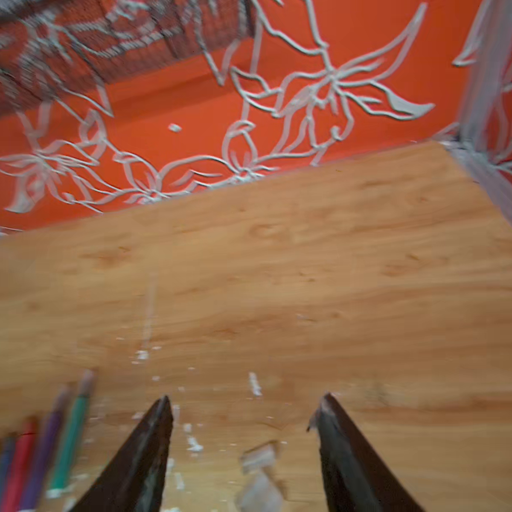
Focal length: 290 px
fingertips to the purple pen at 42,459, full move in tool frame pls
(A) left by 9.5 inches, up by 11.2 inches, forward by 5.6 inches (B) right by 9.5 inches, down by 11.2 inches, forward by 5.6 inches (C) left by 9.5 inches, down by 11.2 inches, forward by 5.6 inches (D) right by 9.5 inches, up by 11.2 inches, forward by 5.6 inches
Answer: (C) left by 9.5 inches, down by 11.2 inches, forward by 5.6 inches
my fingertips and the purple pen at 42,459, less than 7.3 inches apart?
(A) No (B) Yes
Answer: (A) No
